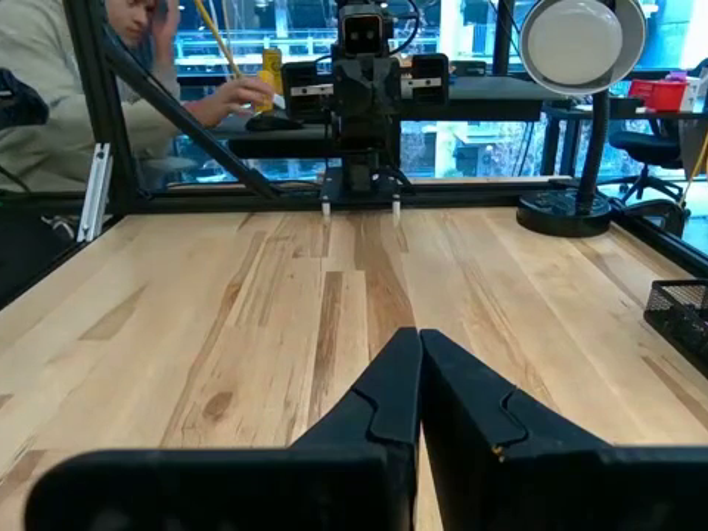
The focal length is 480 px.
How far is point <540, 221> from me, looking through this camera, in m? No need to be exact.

0.64 m

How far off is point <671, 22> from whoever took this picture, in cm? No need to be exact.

323 cm

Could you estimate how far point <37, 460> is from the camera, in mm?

302 mm

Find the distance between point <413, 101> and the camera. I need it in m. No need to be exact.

0.56 m

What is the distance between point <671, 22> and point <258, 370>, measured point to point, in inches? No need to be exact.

160 in

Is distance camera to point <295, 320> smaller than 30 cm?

no

